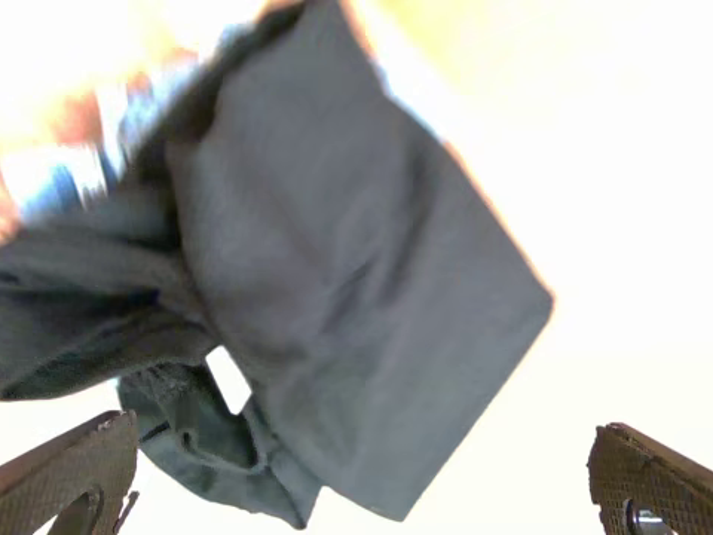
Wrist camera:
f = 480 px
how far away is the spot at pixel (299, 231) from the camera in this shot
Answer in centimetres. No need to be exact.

20 cm.

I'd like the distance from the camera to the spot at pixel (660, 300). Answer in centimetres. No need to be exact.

42 cm.

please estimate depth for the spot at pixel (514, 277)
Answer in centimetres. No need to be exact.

28 cm.

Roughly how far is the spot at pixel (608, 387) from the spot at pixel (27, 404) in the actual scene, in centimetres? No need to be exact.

44 cm.

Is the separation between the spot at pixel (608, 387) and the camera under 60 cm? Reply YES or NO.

YES.

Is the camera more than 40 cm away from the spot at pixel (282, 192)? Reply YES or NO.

NO.

